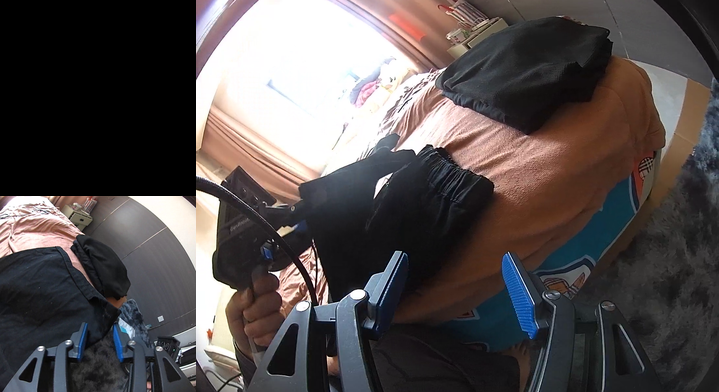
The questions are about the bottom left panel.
What distance is there between the spot at pixel column 58, row 274 and the spot at pixel column 80, row 282, in metres? Answer in JSON.
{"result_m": 0.058}

How far from the camera would you say the dark panelled wall at column 151, row 256 is, in metres? Answer in JSON.
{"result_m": 0.959}

Camera-to-folded black garment at column 103, row 265 range, in metres? Answer in JSON.
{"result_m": 0.354}

Any idea how far the spot at pixel column 36, row 273 is from the dark panelled wall at column 151, row 256, in metres? Answer in JSON.
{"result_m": 1.200}

The spot at pixel column 36, row 273 vs the spot at pixel column 62, row 369, which is nearer the lens? Answer in JSON.
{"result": "spot at pixel column 62, row 369"}

